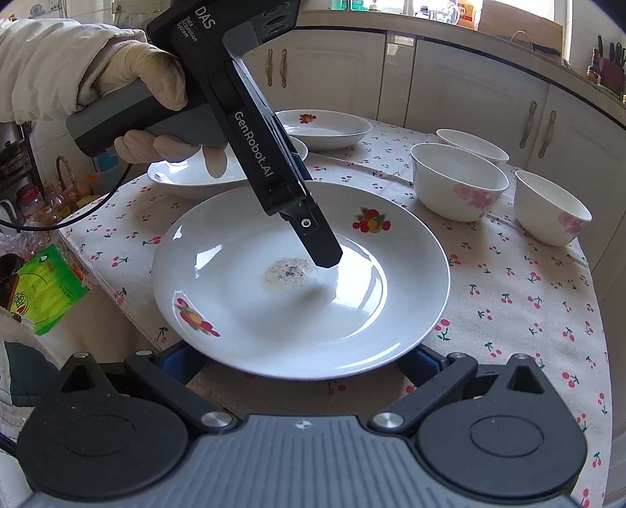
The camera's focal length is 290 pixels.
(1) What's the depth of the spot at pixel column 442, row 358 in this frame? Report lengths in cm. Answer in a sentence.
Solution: Its depth is about 9.4 cm.
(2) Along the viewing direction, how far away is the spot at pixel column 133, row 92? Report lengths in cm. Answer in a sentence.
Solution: The depth is 14.1 cm.
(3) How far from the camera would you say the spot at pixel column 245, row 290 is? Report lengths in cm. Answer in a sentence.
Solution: That's 16.5 cm.
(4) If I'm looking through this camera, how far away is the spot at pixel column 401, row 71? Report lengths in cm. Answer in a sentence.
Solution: That's 64.2 cm.
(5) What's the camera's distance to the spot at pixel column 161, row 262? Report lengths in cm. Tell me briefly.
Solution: 14.1 cm.
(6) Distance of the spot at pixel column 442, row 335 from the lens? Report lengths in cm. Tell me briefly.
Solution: Maybe 16.2 cm.
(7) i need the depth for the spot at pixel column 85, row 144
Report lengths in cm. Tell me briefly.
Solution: 15.9 cm.
